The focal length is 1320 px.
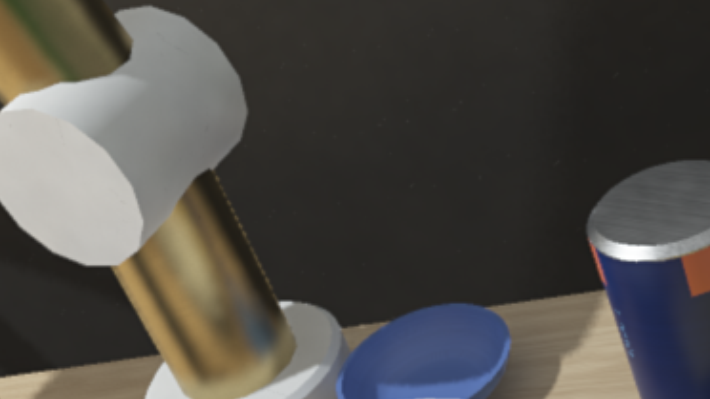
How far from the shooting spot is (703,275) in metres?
0.545

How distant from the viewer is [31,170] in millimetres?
632

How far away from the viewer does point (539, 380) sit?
2.222 feet

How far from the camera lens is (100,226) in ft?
2.077

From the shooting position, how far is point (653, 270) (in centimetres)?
54.7

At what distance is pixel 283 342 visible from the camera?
2.328ft
